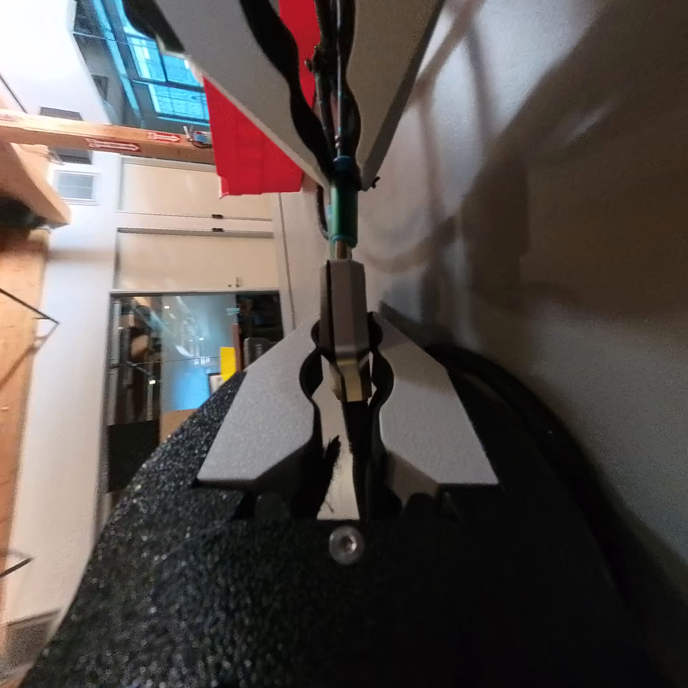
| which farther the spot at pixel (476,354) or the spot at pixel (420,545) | The spot at pixel (476,354) |
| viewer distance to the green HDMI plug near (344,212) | 0.11 metres |
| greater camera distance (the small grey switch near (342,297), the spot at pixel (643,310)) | The small grey switch near (342,297) |
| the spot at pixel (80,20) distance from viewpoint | 3.39 metres |
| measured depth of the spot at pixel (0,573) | 2.62 metres |
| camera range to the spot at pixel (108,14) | 3.62 metres |
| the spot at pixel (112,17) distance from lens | 3.66 metres |
